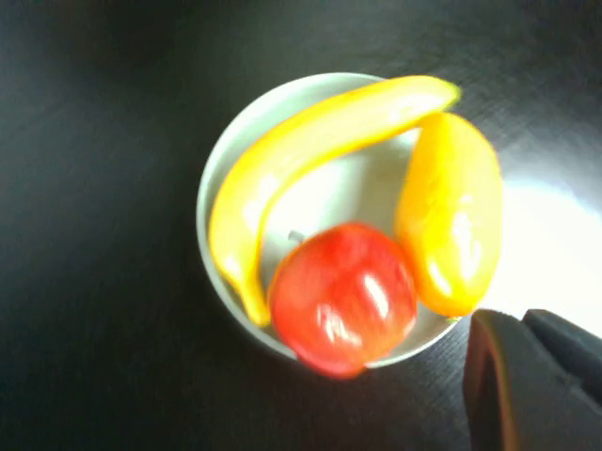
In this image, the depth of the banana @ (310,140) is roughly 33.0 cm.
In this image, the depth of point (176,427) is roughly 34.1 cm.
In this image, the depth of point (182,388) is roughly 34.5 cm.
